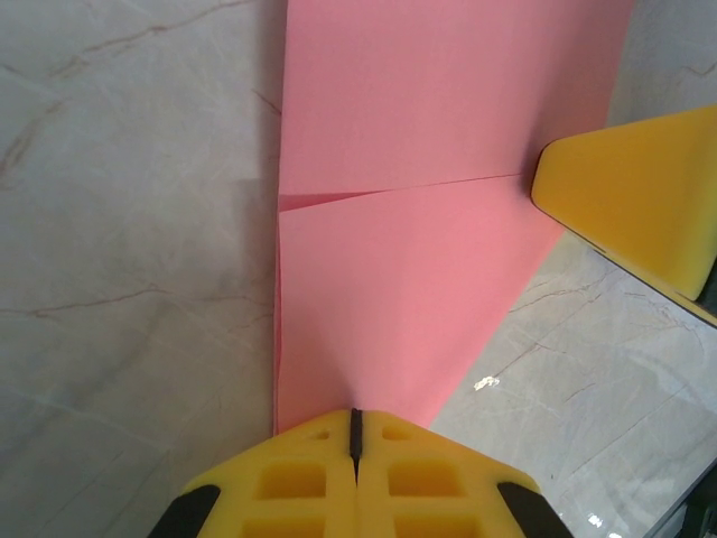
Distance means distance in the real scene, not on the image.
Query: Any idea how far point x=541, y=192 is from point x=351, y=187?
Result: around 49 millimetres
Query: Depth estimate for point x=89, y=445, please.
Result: around 65 millimetres
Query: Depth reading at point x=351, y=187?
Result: around 78 millimetres
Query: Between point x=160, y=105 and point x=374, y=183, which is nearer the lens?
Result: point x=160, y=105
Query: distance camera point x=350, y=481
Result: around 64 millimetres
